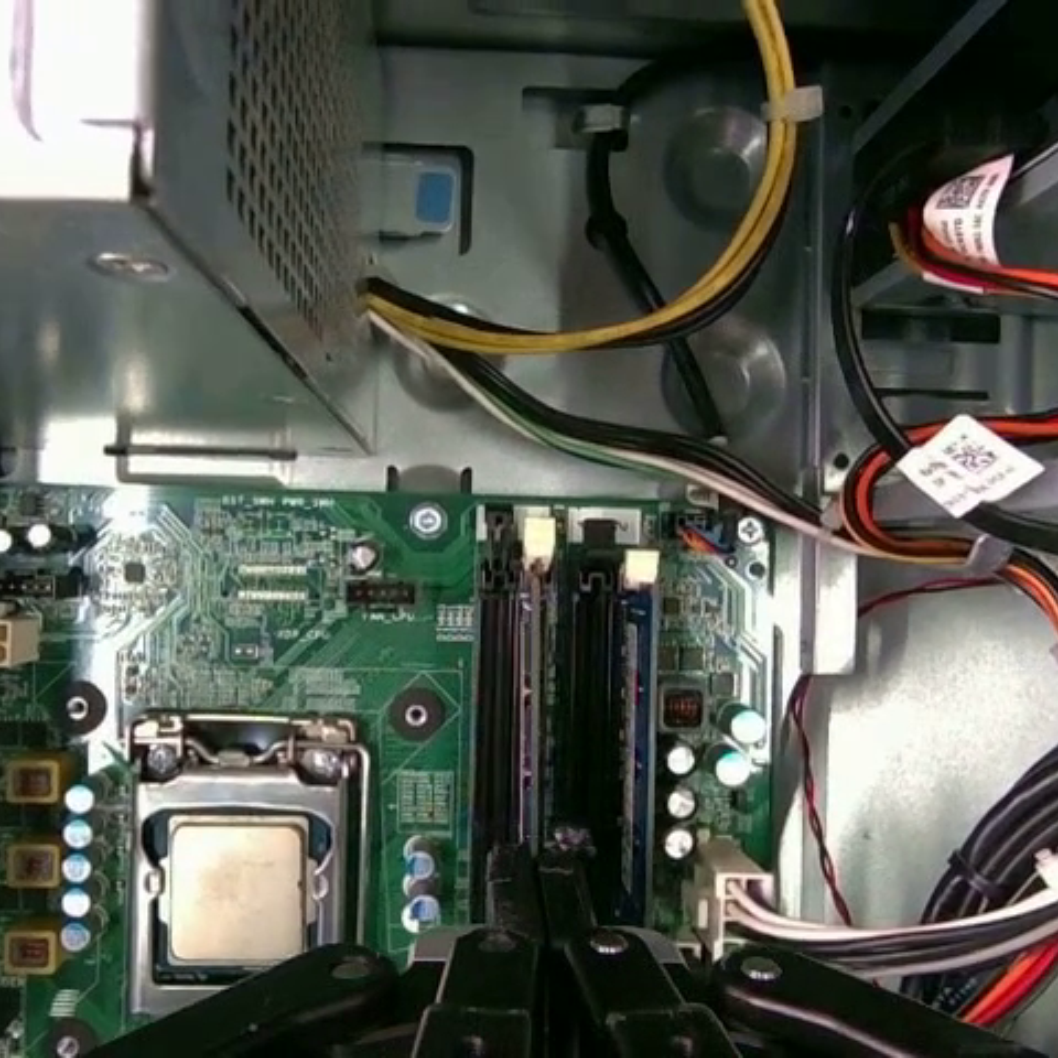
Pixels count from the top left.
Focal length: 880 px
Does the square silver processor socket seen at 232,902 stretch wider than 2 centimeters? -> yes
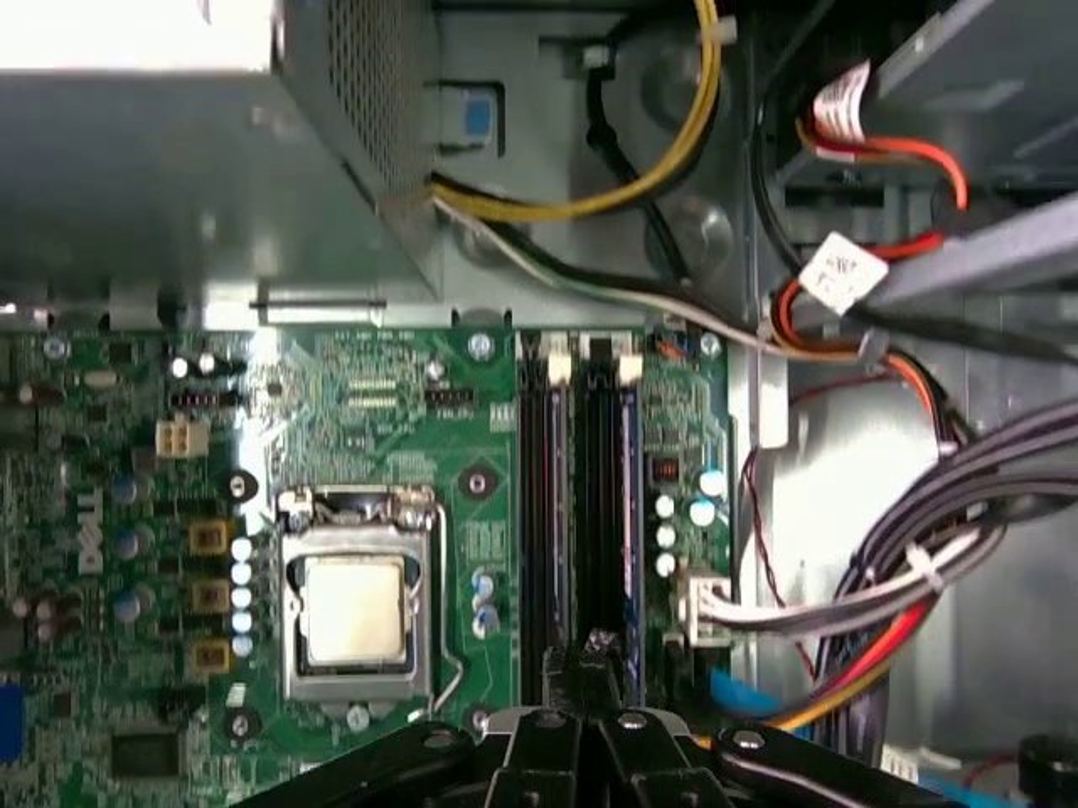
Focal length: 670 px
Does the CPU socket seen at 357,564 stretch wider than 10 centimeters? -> no
